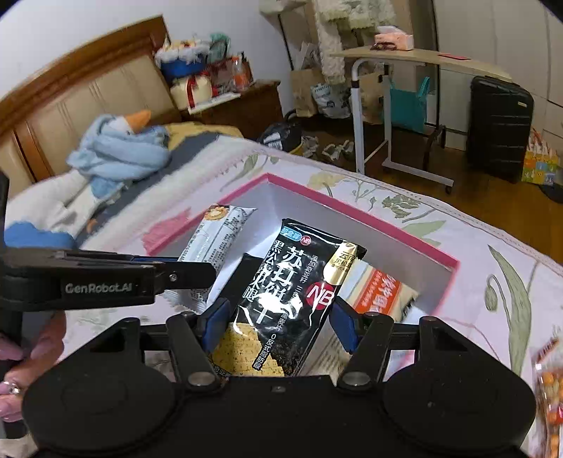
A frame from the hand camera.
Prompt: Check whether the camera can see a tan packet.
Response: Yes

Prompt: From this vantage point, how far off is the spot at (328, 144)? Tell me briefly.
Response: Maybe 1475 millimetres.

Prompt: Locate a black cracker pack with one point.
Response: (299, 303)

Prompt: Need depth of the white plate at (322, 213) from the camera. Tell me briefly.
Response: This image doesn't seem to have a white plate in it.

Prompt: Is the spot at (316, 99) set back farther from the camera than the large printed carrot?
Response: I can't find the large printed carrot in this picture.

